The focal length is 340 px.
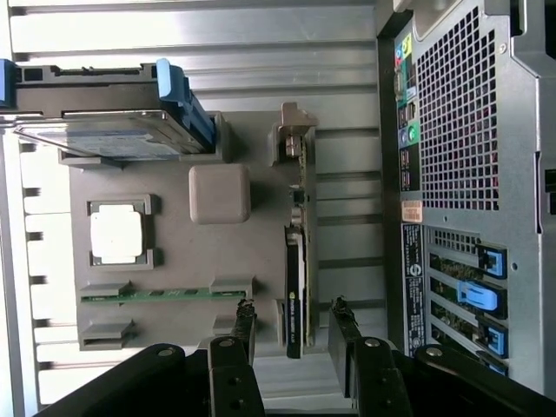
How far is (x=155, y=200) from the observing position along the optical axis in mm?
303

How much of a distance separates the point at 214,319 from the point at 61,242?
0.155 meters

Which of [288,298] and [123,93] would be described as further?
[288,298]

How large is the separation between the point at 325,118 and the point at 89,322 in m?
0.281

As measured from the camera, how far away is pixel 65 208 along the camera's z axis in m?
0.307

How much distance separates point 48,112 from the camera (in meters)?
0.153

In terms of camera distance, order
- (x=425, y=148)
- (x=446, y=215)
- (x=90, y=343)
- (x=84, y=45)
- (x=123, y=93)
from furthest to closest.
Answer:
(x=84, y=45) → (x=90, y=343) → (x=425, y=148) → (x=446, y=215) → (x=123, y=93)

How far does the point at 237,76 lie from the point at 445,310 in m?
0.265

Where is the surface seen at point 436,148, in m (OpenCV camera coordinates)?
(0.111, -0.044, 0.237)

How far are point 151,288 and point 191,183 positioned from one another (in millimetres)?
176

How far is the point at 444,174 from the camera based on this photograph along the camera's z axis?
0.738 ft

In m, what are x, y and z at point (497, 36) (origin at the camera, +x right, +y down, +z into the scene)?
(0.109, -0.088, 0.168)

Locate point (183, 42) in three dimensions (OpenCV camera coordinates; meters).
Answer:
(-0.084, -0.153, 0.305)

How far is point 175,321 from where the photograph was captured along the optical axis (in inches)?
12.07

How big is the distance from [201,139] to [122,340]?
183 mm

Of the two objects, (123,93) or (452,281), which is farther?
(452,281)

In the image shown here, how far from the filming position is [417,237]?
300 mm

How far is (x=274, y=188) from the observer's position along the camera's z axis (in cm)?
30.7

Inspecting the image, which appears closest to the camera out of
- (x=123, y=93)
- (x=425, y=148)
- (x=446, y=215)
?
(x=123, y=93)

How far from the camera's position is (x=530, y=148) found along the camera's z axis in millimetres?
151

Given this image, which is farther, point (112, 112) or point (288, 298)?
point (288, 298)

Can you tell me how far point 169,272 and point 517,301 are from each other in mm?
255

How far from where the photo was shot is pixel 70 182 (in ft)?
0.982
